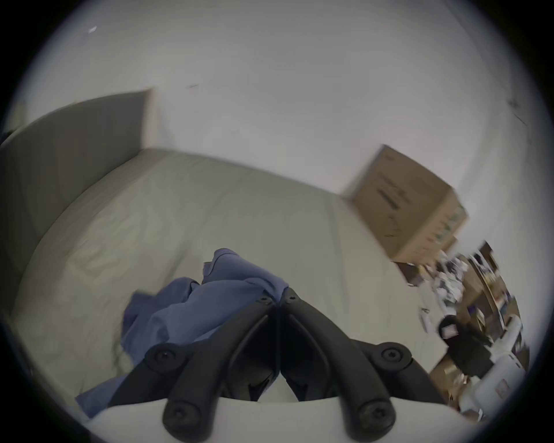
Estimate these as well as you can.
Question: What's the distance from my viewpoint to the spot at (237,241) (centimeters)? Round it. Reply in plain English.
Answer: The spot at (237,241) is at a depth of 48 cm.

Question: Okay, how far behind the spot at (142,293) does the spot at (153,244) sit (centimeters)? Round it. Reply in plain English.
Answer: Depth-wise, the spot at (153,244) exceeds the spot at (142,293) by 10 cm.

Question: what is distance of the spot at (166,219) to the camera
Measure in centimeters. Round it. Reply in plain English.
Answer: The camera sees the spot at (166,219) at a depth of 43 cm.

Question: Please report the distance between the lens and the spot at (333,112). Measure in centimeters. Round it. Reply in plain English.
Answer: The camera is separated from the spot at (333,112) by 77 cm.

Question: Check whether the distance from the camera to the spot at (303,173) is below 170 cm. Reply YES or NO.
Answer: YES

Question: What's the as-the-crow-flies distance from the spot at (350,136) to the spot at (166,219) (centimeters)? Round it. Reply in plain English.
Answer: Straight-line distance, the spot at (350,136) to the spot at (166,219): 105 cm.

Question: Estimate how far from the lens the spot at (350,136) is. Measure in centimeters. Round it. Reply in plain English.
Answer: The image puts the spot at (350,136) at a depth of 87 cm.

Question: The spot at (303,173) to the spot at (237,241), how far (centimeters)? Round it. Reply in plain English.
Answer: The vector from the spot at (303,173) to the spot at (237,241) has a length of 71 cm.

